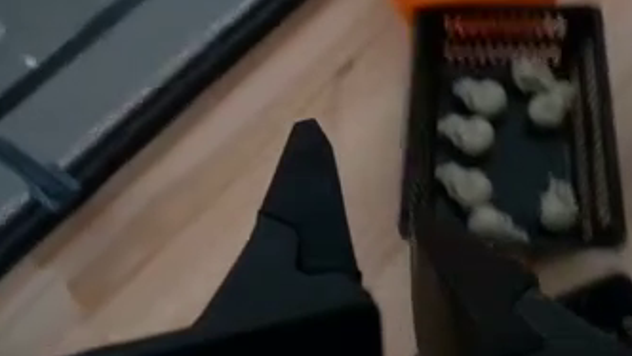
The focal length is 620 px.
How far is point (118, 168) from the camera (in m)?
0.416
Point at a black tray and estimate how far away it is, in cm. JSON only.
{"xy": [471, 39], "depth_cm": 40.4}
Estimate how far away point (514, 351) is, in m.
0.058
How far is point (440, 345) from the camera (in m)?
0.081
